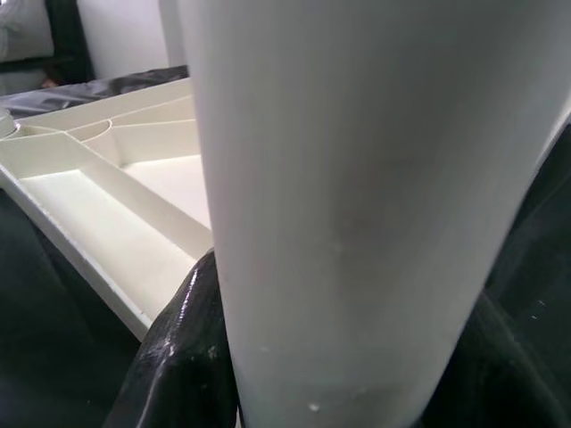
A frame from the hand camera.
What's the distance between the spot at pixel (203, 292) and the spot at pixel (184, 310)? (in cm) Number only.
0.5
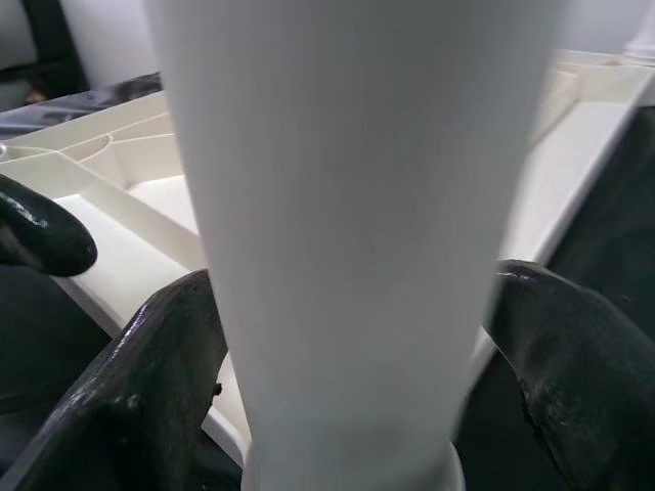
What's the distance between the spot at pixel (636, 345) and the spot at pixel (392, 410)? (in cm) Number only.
3.7
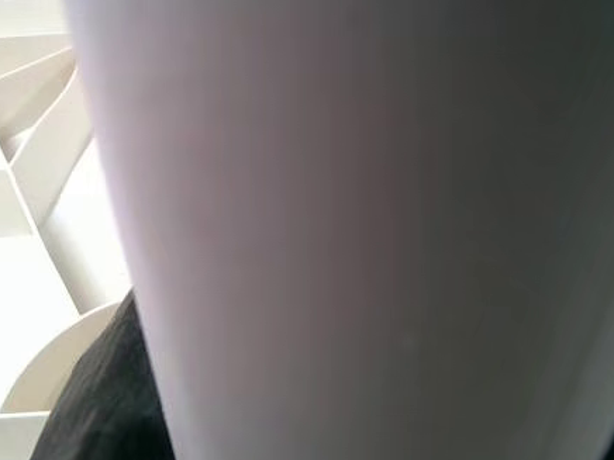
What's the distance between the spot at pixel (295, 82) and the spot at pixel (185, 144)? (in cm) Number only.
1.2
